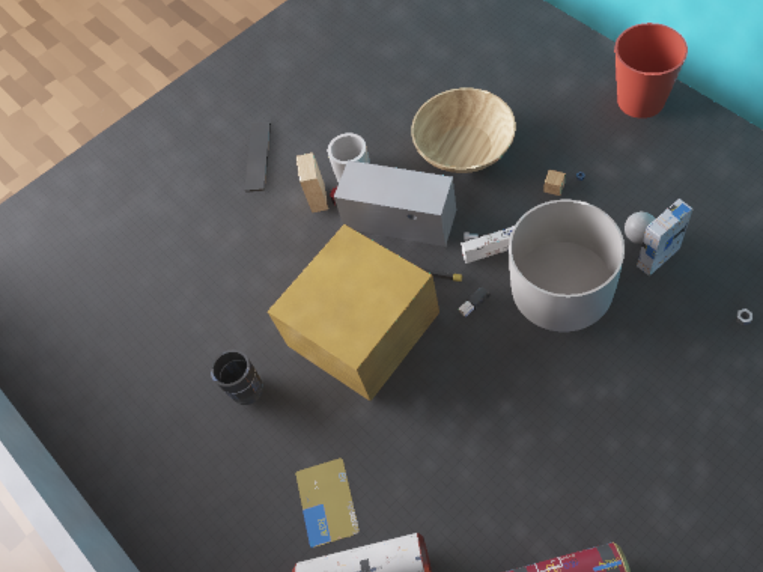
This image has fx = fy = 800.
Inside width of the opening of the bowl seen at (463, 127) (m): 0.133 meters
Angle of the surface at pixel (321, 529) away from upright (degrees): 90 degrees
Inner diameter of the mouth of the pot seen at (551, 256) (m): 0.123 meters
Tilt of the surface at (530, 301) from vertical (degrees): 1 degree
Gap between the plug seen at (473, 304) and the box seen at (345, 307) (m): 0.024 meters
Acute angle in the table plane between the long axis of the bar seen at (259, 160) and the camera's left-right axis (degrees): 90 degrees
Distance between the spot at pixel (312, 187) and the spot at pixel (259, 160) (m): 0.137 meters
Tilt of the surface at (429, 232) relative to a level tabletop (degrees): 90 degrees
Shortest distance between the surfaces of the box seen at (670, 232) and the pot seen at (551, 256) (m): 0.031 meters
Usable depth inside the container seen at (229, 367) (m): 0.058 meters
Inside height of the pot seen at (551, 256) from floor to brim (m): 0.085 meters
